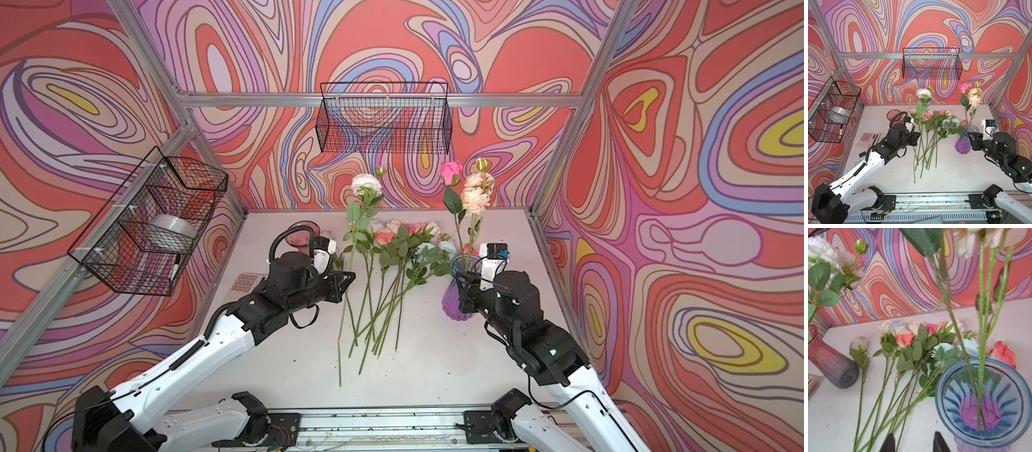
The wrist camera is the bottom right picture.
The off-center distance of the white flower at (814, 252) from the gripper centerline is 16 cm to the left.
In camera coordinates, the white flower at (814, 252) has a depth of 25 cm.
